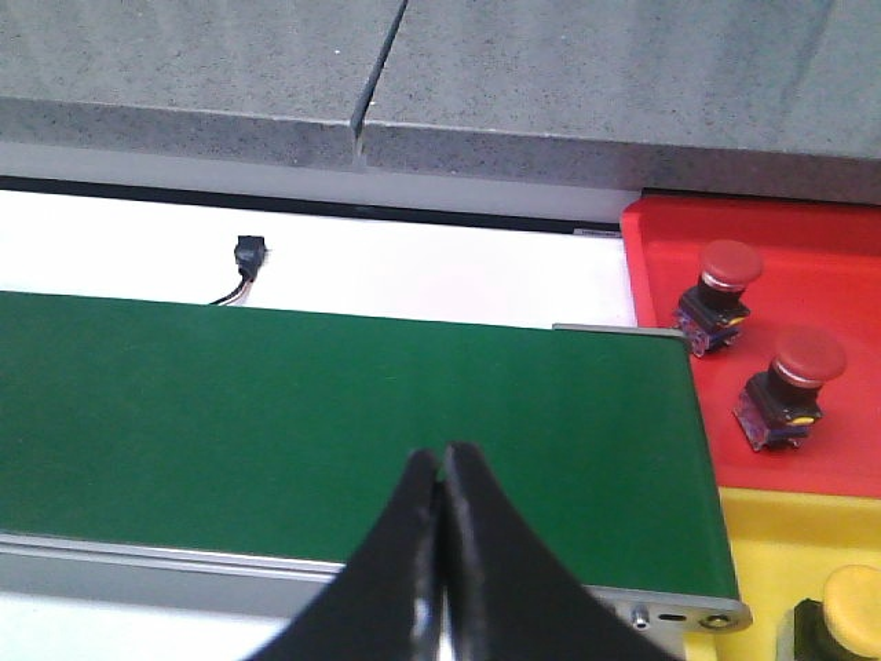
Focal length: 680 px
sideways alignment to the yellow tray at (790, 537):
0.19 meters to the right
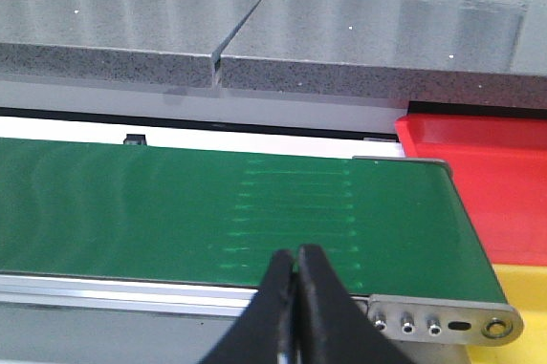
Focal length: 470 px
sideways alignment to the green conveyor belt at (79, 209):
0.14 meters to the left
